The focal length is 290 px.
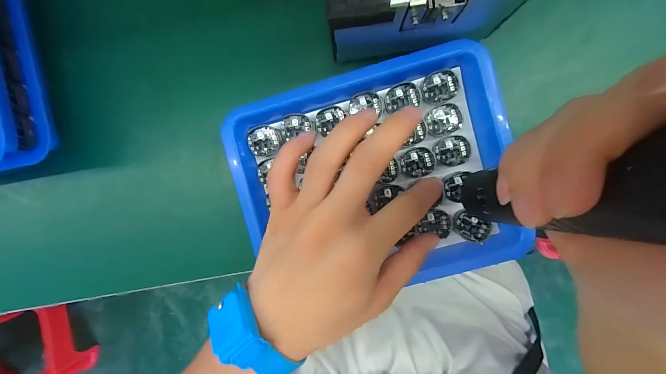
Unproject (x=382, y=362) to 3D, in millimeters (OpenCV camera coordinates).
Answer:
(52, 183, 299)

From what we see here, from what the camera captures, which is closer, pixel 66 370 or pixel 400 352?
pixel 400 352

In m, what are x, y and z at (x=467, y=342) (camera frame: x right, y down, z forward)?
(0.142, 0.165, 0.304)

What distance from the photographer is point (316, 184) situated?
0.553 feet

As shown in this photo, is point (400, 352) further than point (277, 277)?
Yes

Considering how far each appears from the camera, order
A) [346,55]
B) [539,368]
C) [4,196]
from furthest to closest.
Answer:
1. [539,368]
2. [4,196]
3. [346,55]

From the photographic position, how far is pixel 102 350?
1113 millimetres

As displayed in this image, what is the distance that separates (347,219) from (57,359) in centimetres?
138.4

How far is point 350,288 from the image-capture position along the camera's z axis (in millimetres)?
160

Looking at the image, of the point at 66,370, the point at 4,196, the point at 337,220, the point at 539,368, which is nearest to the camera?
the point at 337,220

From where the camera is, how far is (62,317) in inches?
38.29

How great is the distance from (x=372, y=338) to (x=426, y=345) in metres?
0.056

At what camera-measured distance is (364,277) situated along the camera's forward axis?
6.43 inches

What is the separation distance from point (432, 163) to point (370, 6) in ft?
0.409

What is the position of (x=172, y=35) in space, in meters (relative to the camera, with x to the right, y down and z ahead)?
(-0.160, -0.150, 0.285)

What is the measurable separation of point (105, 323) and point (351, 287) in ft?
4.430

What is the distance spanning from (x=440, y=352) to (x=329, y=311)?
0.205 metres

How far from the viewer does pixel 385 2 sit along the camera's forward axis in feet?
0.536

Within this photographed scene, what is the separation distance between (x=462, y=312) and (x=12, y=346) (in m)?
1.731

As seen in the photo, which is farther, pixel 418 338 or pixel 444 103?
pixel 418 338

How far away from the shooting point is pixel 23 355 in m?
1.191

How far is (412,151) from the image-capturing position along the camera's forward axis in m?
0.233

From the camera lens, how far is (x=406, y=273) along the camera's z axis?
19.2 centimetres
